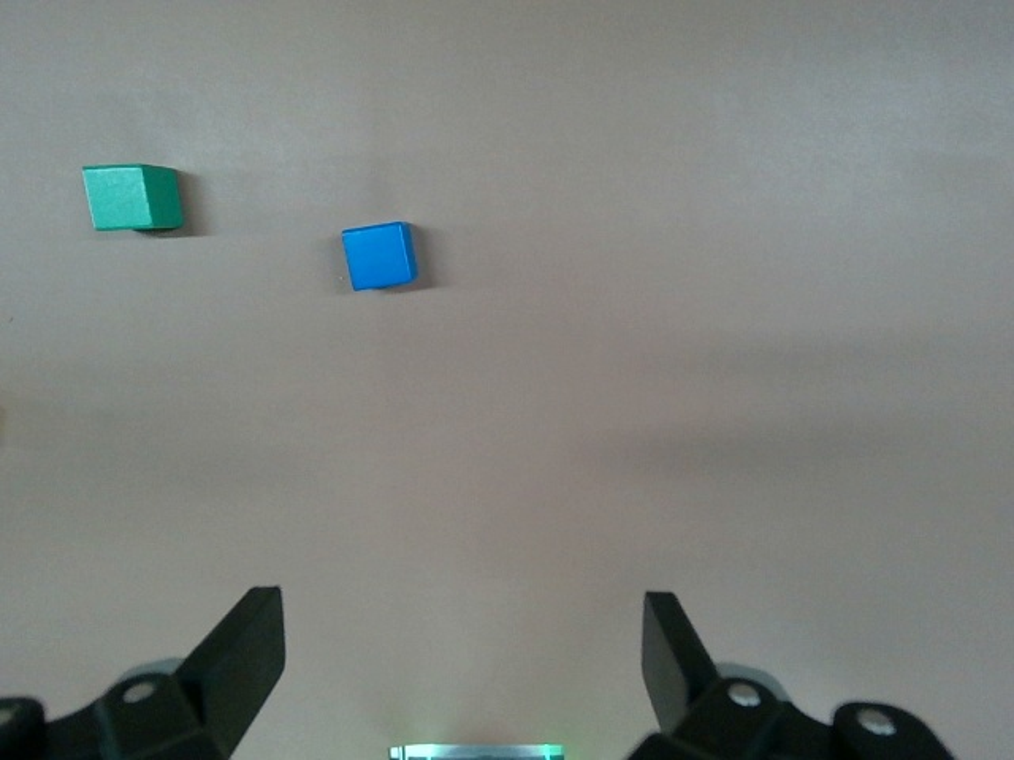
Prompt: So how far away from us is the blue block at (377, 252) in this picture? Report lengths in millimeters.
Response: The blue block at (377, 252) appears at a camera distance of 497 millimeters.

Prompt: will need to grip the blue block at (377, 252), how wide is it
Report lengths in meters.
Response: For the blue block at (377, 252), the width is 0.05 meters.

